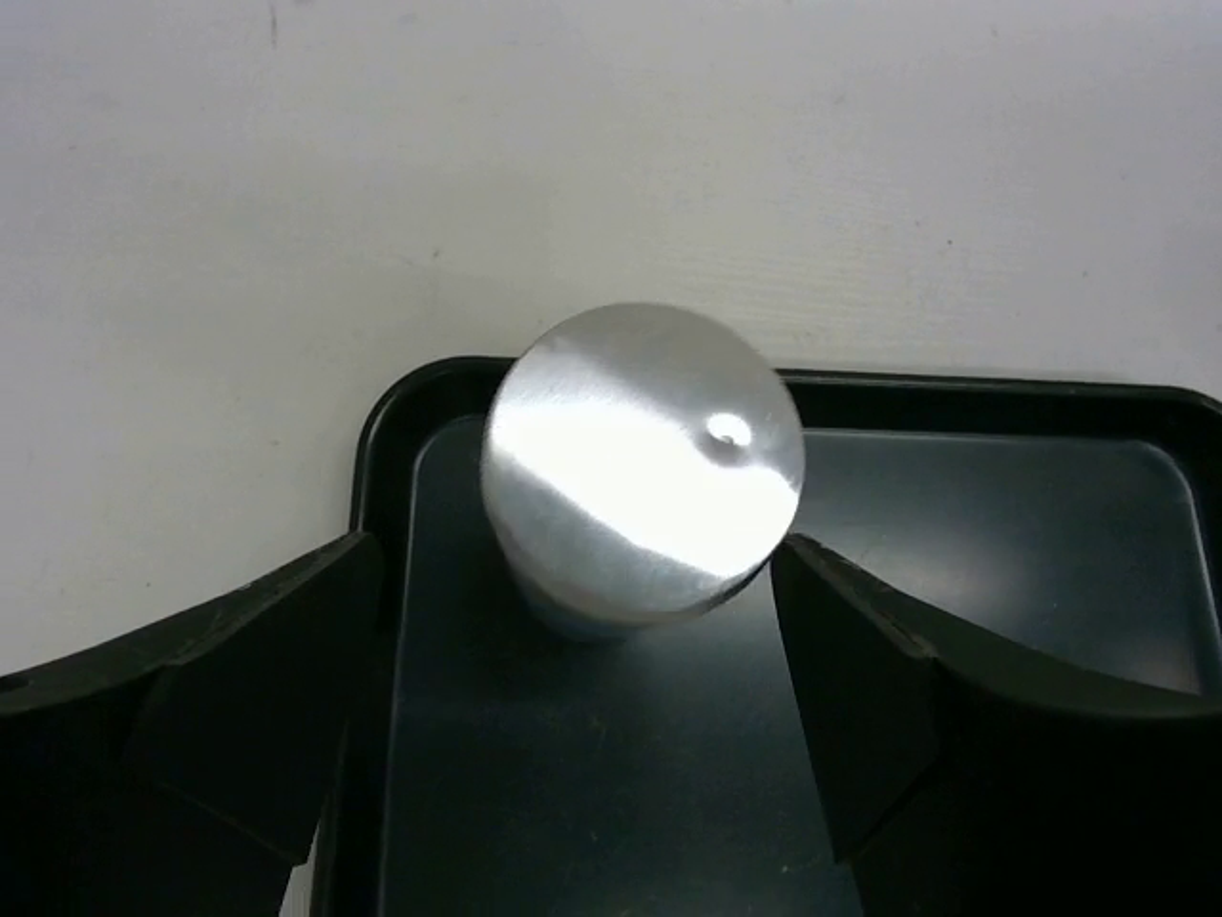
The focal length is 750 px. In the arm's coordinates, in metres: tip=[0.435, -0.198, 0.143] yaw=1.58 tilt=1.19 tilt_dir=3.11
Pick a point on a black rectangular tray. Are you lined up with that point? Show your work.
Black rectangular tray: at (531, 772)
Where the gripper would land if lowered vertically: (573, 552)
Error right in the picture ≈ -0.005 m
Error up in the picture ≈ -0.052 m
Picture right, in the arm's axes = (cos(yaw), sin(yaw)) = (cos(1.58), sin(1.58)) = (-0.009, 1.000)
Picture up, in the arm's axes = (-sin(yaw), cos(yaw)) = (-1.000, -0.009)
Move = error right · picture right + error up · picture up = -0.005 · (-0.009, 1.000) + (-0.052) · (-1.000, -0.009) = (0.052, -0.005) m
Goal = tip + move = (0.435, -0.198) + (0.052, -0.005) = (0.487, -0.203) m
Length of the move = √(0.052² + (-0.005)²) = 0.052 m
Lined up (within 0.02 m)? 0.052 ≥ 0.02, so no
